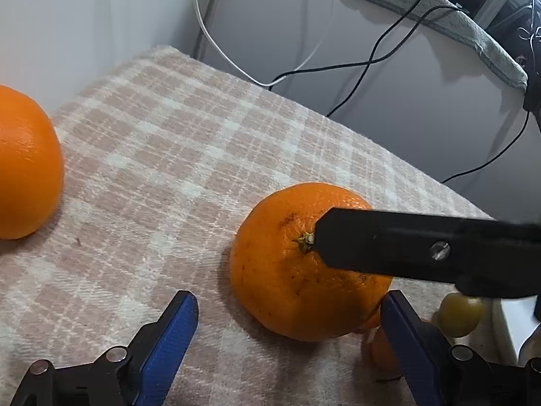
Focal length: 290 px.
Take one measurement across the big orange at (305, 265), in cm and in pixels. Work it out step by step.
Actual span ~ 6.5 cm
Endpoints: (284, 189), (327, 338)
Span in the image = sqrt((327 - 284)**2 + (338 - 189)**2) = 155 px
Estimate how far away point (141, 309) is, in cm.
11.0
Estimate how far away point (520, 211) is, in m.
0.518
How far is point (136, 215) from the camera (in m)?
0.137
